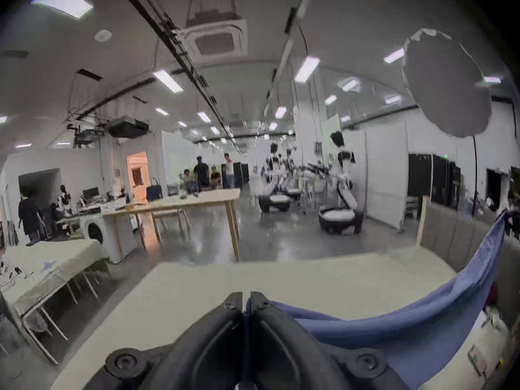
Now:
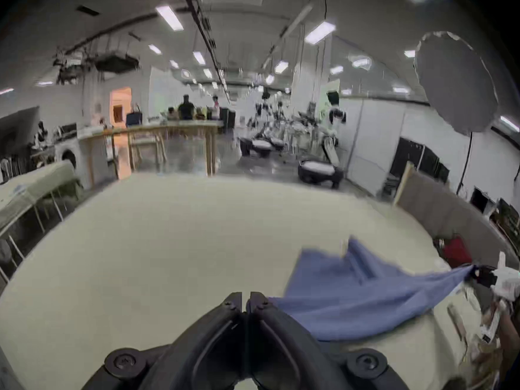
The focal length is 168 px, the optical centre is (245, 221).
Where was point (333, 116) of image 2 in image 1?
[342, 159]
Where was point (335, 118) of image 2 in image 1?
[344, 161]
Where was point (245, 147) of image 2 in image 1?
[264, 204]
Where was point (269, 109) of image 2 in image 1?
[279, 160]
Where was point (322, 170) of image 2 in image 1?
[342, 217]
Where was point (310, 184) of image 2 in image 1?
[334, 236]
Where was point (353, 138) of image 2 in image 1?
[365, 173]
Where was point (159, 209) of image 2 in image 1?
[198, 312]
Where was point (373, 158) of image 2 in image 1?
[389, 190]
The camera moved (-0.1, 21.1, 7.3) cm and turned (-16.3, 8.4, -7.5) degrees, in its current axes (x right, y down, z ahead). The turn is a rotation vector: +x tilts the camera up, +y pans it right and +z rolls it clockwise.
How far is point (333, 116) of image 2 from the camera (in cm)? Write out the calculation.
Same point in image 1: (342, 159)
Lens distortion: too large to triangulate
Estimated depth ≈ 180.6 cm
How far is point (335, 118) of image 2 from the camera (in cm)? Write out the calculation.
Same point in image 1: (344, 161)
Lens distortion: too large to triangulate
Estimated depth ≈ 180.3 cm
